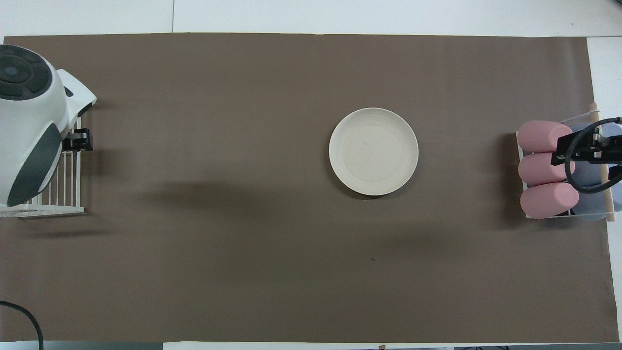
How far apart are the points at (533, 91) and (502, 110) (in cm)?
9.8
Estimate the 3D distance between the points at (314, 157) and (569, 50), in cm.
74.1
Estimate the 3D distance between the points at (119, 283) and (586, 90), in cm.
129.8
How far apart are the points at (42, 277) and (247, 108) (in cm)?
65.6
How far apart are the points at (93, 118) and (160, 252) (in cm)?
39.9
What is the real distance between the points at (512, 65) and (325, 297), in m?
0.779
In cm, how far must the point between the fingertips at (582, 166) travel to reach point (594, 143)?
12.0
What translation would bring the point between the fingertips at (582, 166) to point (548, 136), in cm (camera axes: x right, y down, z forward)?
8.6, -6.9, 19.4
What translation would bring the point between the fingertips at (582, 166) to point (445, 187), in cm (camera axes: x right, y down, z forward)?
-8.1, 4.5, 32.9
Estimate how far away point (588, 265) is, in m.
0.836
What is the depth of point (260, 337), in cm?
81.3
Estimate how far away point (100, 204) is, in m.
0.849
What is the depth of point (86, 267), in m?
0.828
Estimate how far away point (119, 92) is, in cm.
88.3
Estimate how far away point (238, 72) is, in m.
0.890
